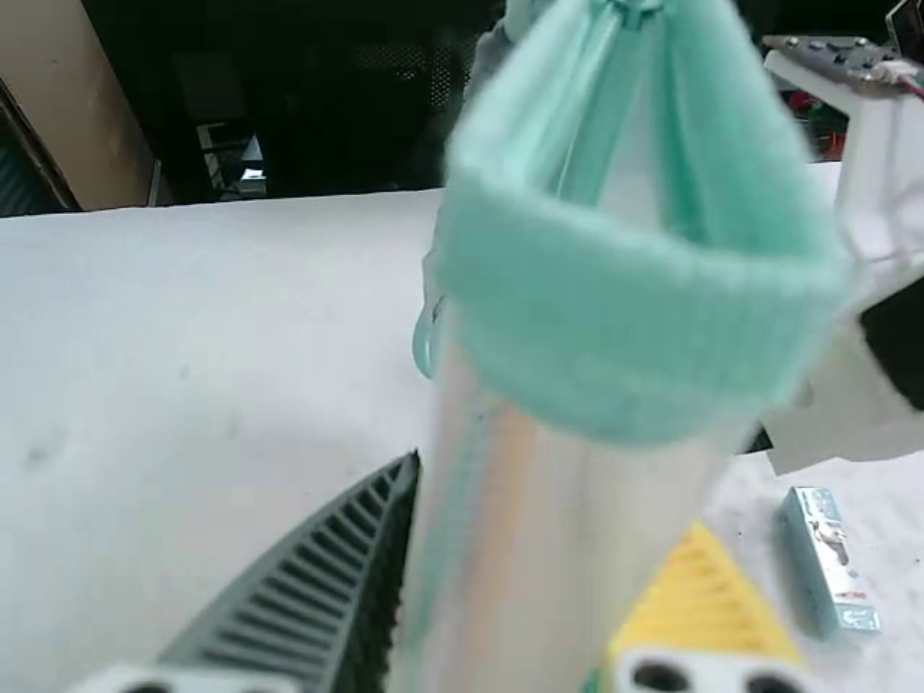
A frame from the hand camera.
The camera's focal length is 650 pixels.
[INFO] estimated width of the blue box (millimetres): 22
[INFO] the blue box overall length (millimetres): 57
